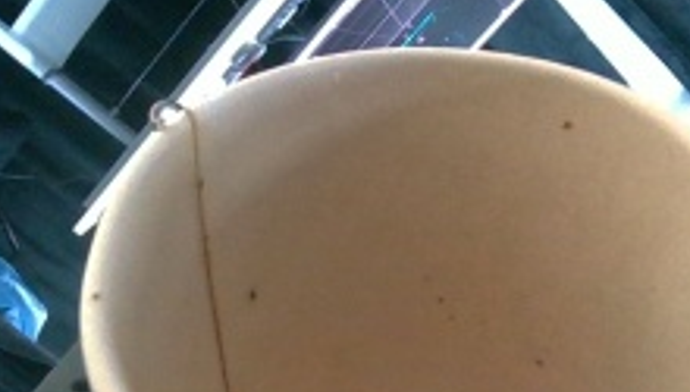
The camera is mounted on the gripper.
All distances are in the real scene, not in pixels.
dist pixel (61, 58) to pixel (180, 70)? Round it.
Answer:
0.3m.
For this photo, is pixel (519, 277) or pixel (61, 58) closer to the camera?
Answer:
Pixel (519, 277).
Let me know the depth of pixel (653, 17). Round it.
Answer:
2.0m.
Range to pixel (51, 117)? Round it.
Answer:
2.1m.
Is pixel (578, 321) further away from the camera than pixel (180, 70)? Reply YES or NO.
Answer:
NO.
In this picture, how far from the camera is pixel (36, 136)? Round it.
Answer:
2.1m.
